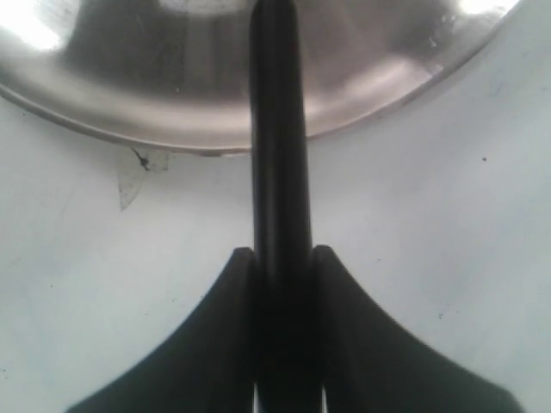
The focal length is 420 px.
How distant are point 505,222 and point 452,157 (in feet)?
0.117

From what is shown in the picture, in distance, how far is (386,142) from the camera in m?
0.164

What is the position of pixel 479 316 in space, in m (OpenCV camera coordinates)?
(0.087, 0.055, 0.182)

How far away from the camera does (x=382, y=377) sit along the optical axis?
64 mm

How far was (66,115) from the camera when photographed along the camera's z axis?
0.150 metres

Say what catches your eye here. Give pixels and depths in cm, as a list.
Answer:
- small thin scrap (130,176): 16.6 cm

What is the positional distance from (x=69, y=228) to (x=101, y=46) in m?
0.073

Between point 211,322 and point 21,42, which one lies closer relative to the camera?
point 211,322

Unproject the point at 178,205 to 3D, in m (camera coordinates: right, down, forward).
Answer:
(-0.038, 0.007, 0.170)

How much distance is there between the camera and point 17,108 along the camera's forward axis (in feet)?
0.525

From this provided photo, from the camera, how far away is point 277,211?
0.108 meters

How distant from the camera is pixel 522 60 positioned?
0.519ft

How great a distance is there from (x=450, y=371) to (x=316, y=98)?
109 millimetres

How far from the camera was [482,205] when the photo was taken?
171 millimetres

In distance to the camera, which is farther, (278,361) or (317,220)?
(317,220)

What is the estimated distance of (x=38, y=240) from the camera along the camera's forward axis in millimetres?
171

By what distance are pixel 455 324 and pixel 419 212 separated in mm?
53
